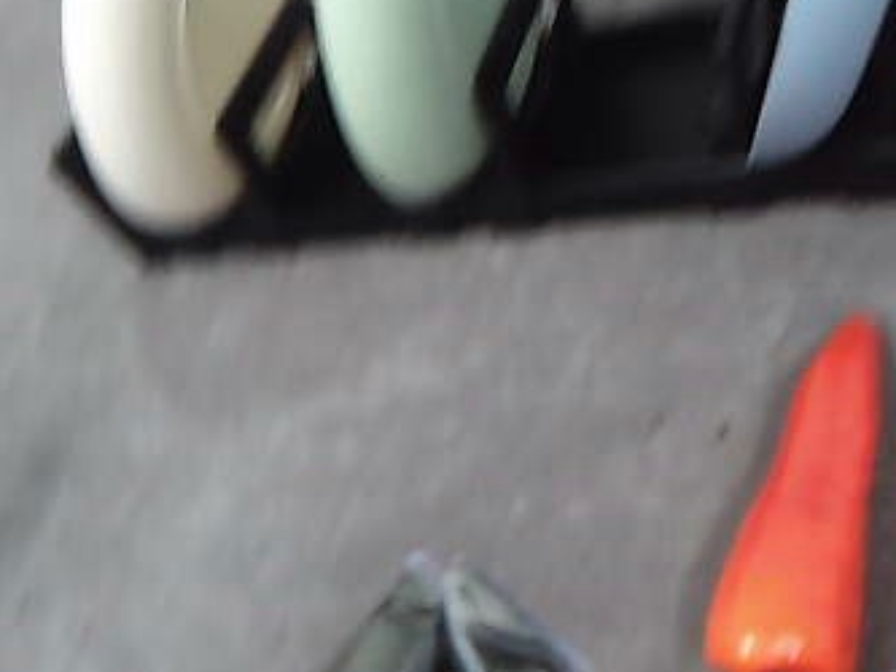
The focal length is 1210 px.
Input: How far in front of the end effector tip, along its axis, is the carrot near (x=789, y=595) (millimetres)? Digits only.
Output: 166
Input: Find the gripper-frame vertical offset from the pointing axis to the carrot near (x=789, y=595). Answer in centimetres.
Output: down by 10
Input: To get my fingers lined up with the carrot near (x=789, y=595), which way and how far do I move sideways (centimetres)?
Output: right by 9
